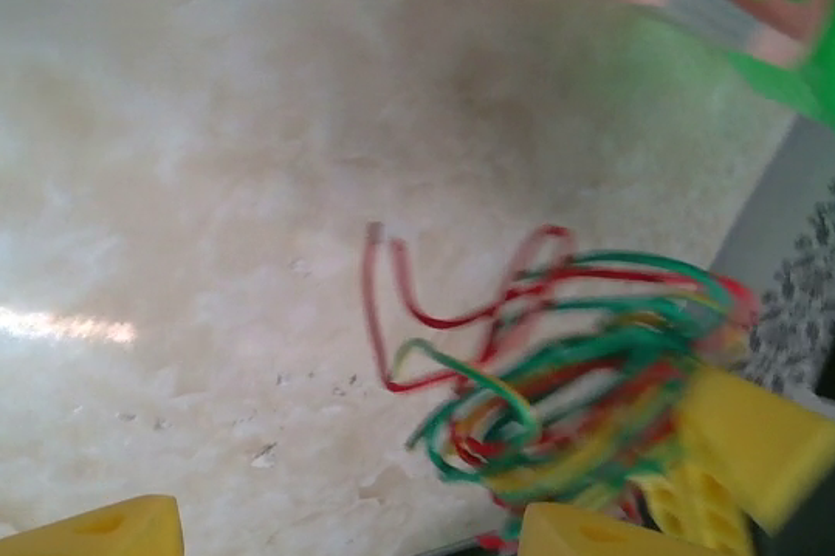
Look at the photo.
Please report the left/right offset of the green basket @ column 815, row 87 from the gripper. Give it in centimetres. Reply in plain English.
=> Should be 21.0 cm to the right.
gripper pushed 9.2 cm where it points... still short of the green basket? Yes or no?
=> Yes
